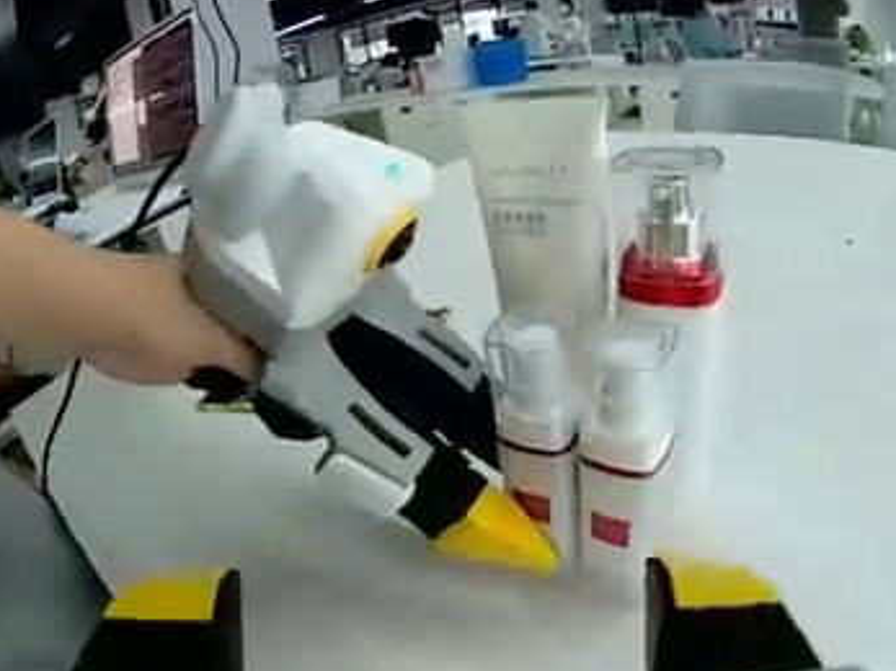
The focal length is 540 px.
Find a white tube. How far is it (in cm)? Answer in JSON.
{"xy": [535, 148], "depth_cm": 18.4}
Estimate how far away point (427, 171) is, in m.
0.182
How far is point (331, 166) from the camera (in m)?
0.154
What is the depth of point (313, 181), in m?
0.152
